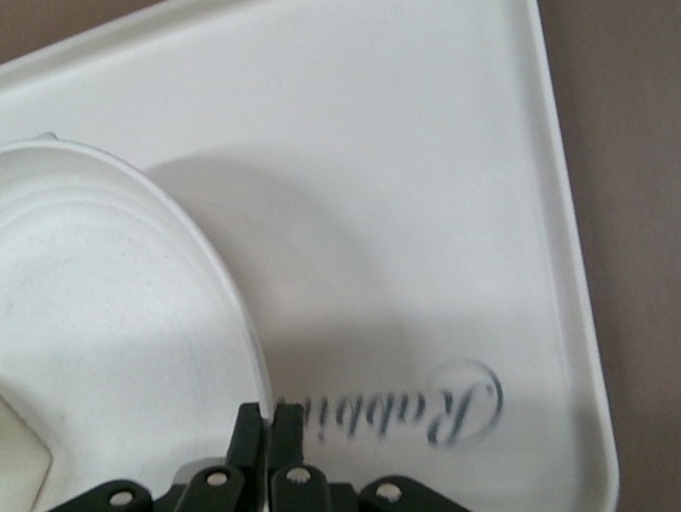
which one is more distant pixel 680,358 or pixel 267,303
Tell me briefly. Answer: Probably pixel 267,303.
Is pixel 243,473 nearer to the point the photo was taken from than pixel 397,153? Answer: yes
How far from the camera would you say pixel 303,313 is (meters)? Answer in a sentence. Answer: Its depth is about 0.203 metres.
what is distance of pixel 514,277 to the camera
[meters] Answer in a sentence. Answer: The depth is 0.180 metres.
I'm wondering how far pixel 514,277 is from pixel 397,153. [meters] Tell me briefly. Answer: Roughly 0.058 metres in a straight line.
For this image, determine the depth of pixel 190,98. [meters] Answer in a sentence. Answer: It's about 0.225 metres away.
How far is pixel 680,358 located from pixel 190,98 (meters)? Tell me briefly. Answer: About 0.198 metres, straight-line.
